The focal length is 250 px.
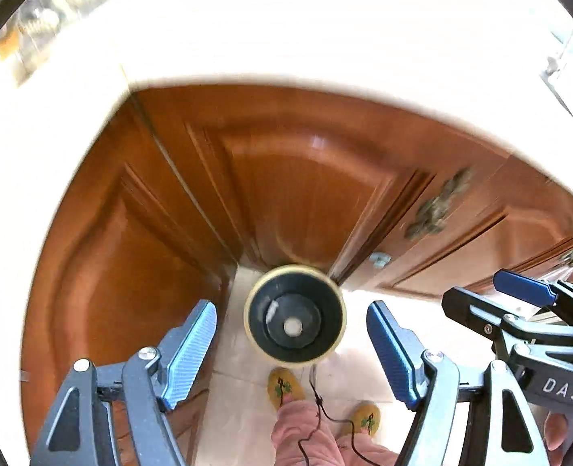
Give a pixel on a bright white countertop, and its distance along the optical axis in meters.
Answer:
(289, 31), 0.115 meters

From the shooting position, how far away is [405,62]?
0.113 metres

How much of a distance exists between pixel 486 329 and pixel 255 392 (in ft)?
2.469

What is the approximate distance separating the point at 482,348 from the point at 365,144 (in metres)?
1.003

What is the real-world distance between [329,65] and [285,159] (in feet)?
0.438

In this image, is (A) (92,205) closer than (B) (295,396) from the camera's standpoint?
Yes

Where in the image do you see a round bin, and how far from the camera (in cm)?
[295,318], 72.1 cm

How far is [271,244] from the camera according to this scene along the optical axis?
53.0 centimetres

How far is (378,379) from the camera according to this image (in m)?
0.674

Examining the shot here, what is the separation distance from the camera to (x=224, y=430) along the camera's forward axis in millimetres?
602

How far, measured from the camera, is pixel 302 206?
1.134 ft

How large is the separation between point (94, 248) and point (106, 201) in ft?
0.153

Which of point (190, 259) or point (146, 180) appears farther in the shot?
point (190, 259)

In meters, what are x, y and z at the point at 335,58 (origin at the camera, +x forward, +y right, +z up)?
(0.125, 0.030, 0.109)

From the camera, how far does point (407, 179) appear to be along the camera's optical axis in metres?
0.225

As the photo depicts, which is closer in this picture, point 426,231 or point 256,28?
point 256,28

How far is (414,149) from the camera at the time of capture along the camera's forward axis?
0.185 m

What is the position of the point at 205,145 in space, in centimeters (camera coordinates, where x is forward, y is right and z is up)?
(26.1, -9.2, 9.9)

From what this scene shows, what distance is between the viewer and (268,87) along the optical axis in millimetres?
162
